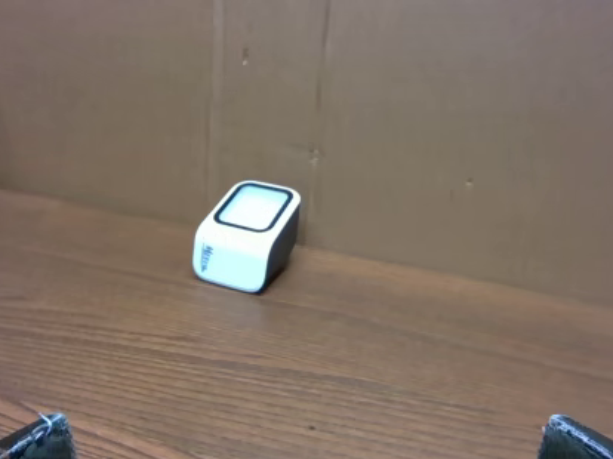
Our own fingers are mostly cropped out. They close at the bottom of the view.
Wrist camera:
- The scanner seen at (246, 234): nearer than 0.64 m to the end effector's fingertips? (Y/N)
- Y
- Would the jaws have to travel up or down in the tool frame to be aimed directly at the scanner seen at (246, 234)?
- down
